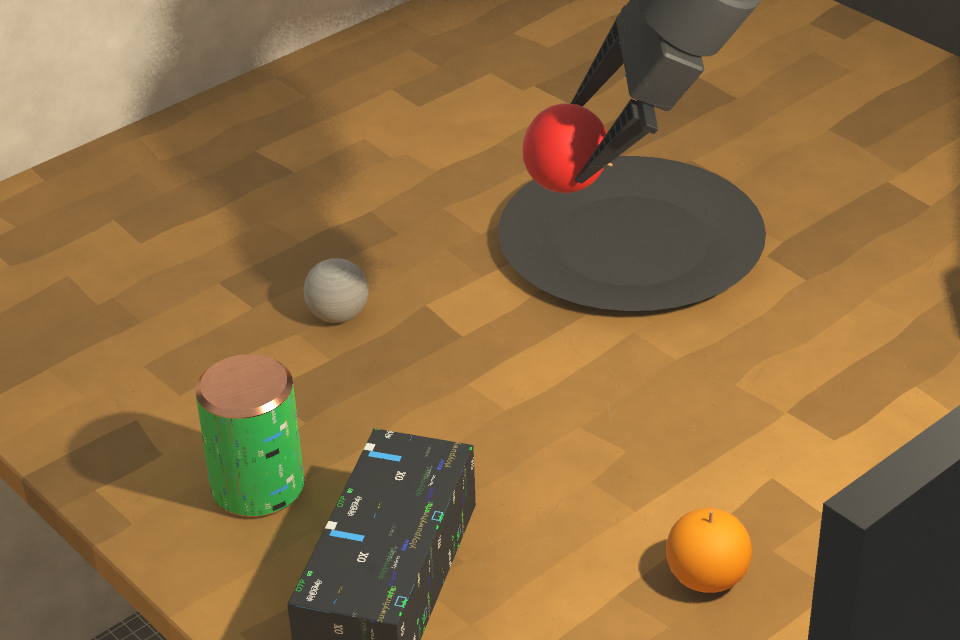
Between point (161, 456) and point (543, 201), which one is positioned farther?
point (543, 201)

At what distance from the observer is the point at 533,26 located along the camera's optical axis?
2080mm

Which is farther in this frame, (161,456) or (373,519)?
(161,456)

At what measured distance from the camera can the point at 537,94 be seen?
196.9 cm

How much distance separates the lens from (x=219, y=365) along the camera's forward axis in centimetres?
146.0

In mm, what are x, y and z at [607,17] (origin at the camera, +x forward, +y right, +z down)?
(2091, 140, -332)

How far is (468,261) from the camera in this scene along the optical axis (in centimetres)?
174.3

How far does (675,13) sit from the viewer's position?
1.29 meters

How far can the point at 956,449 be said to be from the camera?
0.75m

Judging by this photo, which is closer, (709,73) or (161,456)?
(161,456)

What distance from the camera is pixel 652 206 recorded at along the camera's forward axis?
179.7 cm

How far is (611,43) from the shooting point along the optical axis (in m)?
1.40

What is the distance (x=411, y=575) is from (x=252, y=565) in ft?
0.53

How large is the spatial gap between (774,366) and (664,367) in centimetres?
9.3

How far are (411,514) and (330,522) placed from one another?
0.06 m

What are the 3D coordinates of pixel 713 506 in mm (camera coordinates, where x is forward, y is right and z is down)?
(1481, 182, 145)

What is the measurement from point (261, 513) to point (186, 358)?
218 mm
